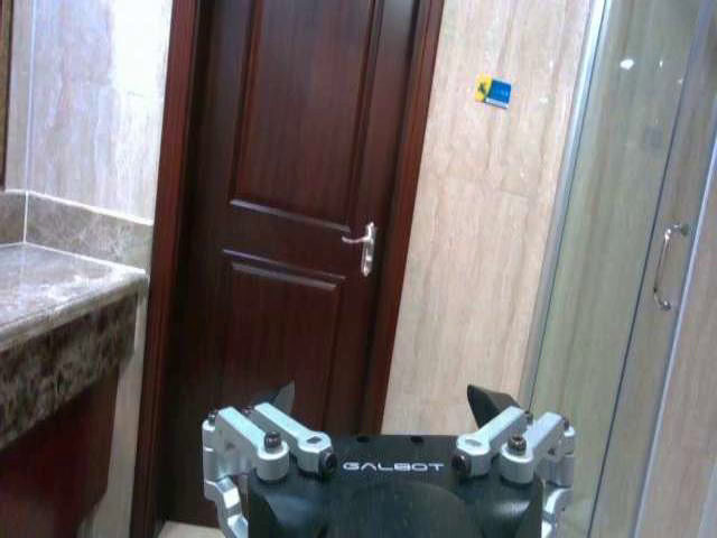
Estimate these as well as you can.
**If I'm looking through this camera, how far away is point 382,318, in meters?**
1.183 meters

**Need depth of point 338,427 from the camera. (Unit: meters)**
1.300 meters

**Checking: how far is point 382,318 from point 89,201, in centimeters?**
93.0 centimeters

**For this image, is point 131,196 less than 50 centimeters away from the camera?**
No

